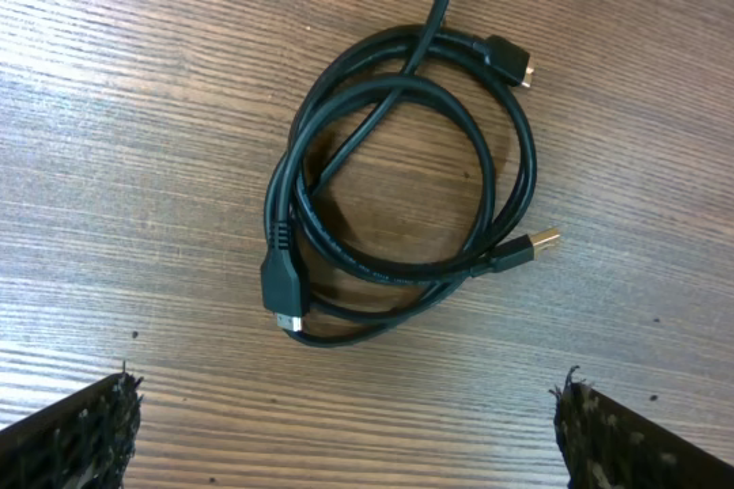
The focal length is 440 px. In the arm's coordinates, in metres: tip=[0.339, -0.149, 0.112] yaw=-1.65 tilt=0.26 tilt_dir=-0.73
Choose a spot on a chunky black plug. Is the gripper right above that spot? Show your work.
Chunky black plug: pixel (283, 284)
Spot straight below the gripper: (311, 251)
Offset right in the picture ≈ -0.014 m
Offset up in the picture ≈ -0.006 m
Picture right, in the arm's axes = (cos(yaw), sin(yaw)) = (cos(-1.65), sin(-1.65)) = (-0.079, -0.997)
Picture up, in the arm's axes = (-sin(yaw), cos(yaw)) = (0.997, -0.079)
Move = offset right × picture right + offset up × picture up = -0.014 × (-0.079, -0.997) + (-0.006) × (0.997, -0.079) = (-0.005, 0.014) m
New position = tip + move = (0.339, -0.149) + (-0.005, 0.014) = (0.334, -0.135) m
Distance to move = √((-0.005)² + 0.014²) = 0.015 m
Lined up (within 0.02 m)? 0.015 < 0.02, so yes
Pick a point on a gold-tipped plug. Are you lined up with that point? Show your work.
Gold-tipped plug: pixel (538, 245)
Spot straight below the gripper: (311, 251)
Offset right in the picture ≈ 0.097 m
Offset up in the picture ≈ 0.010 m
Picture right, in the arm's axes = (cos(yaw), sin(yaw)) = (cos(-1.65), sin(-1.65)) = (-0.079, -0.997)
Picture up, in the arm's axes = (-sin(yaw), cos(yaw)) = (0.997, -0.079)
Move = offset right × picture right + offset up × picture up = 0.097 × (-0.079, -0.997) + 0.010 × (0.997, -0.079) = (0.002, -0.097) m
New position = tip + move = (0.339, -0.149) + (0.002, -0.097) = (0.341, -0.246) m
Distance to move = √(0.002² + (-0.097)²) = 0.097 m
Lined up (within 0.02 m)? 0.097 ≥ 0.02, so no
